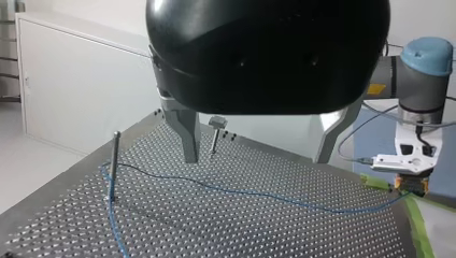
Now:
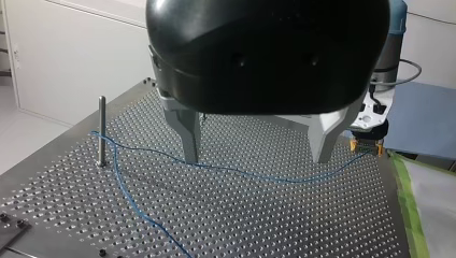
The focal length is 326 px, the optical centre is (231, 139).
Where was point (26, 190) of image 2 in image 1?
[32, 227]
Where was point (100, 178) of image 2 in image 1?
[108, 215]
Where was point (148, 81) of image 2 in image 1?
[159, 112]
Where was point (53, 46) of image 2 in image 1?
[64, 75]
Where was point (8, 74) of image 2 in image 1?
[17, 100]
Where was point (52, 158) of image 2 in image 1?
[60, 192]
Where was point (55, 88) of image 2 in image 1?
[63, 115]
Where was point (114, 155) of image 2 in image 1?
[123, 189]
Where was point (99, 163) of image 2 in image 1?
[108, 199]
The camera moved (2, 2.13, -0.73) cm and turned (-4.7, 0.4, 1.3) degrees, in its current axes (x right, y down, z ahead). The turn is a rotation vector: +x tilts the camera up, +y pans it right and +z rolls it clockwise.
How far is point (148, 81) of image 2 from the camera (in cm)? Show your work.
In image 1: (159, 112)
Lens distortion: small
Corrected for the turn = (159, 112) rotated by (4.7, -0.4, -1.3) degrees = (155, 86)
Parallax in x = 155 − 148 = 7 px, too small to triangulate
Depth by eye ≈ 108.5 cm
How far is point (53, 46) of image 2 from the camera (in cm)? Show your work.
In image 1: (64, 75)
Lens distortion: small
Corrected for the turn = (64, 75) rotated by (4.7, -0.4, -1.3) degrees = (56, 50)
Parallax in y = 50 − 46 = 4 px, too small to triangulate
Depth by eye ≈ 167.3 cm
